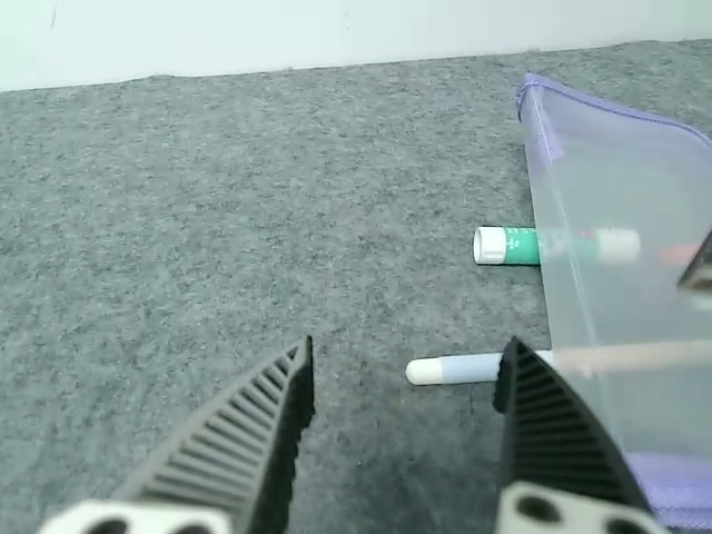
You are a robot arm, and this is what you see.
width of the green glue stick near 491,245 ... 1.9 centimeters
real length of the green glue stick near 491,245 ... 3.3 centimeters
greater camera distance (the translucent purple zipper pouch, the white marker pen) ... the translucent purple zipper pouch
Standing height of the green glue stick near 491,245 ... 1.7 centimeters
